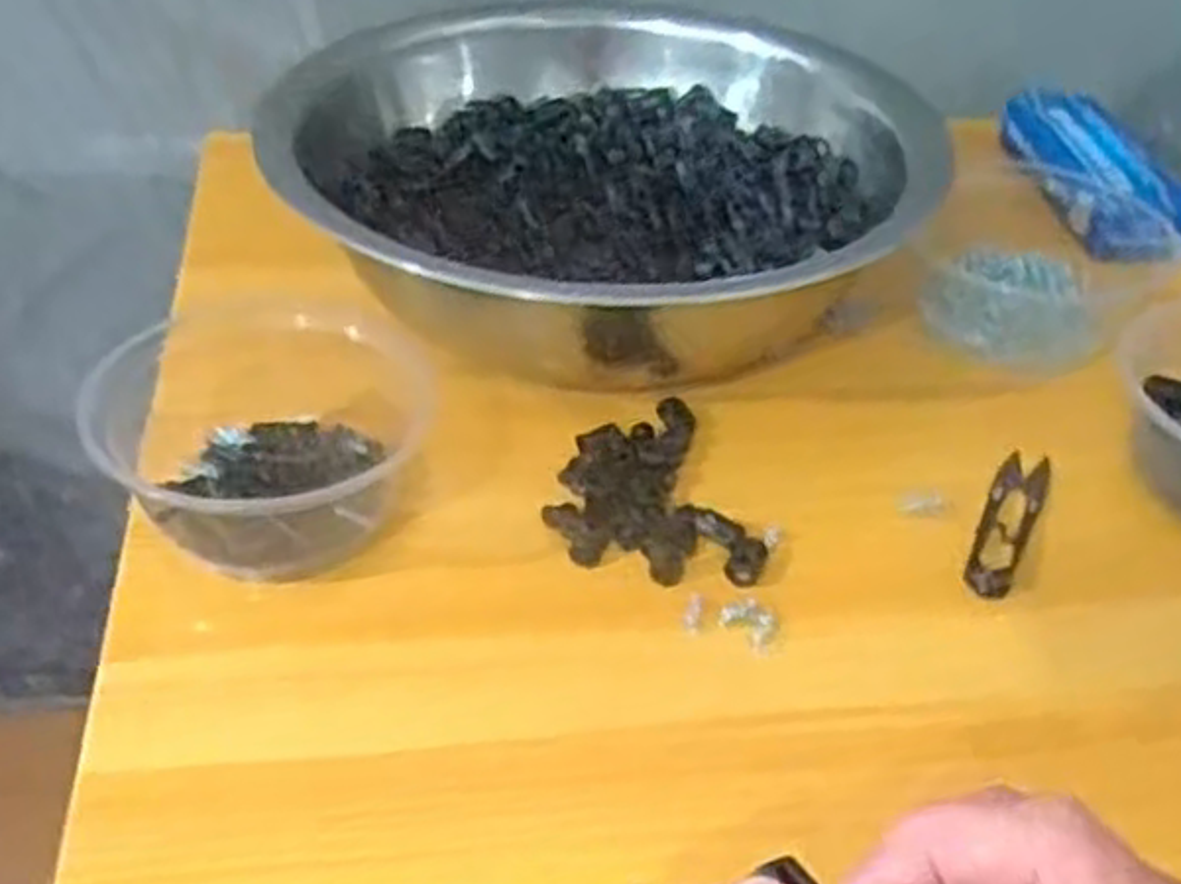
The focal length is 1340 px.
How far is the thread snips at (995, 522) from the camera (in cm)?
56.4
